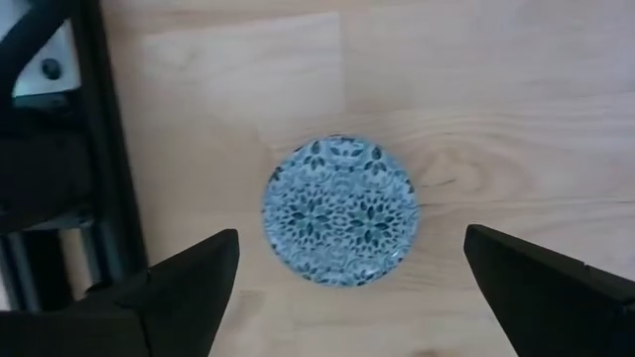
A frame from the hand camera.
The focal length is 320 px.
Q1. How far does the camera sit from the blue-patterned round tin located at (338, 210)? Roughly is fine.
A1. ~13 centimetres.

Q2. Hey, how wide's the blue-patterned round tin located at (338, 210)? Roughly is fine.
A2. ~6 centimetres.

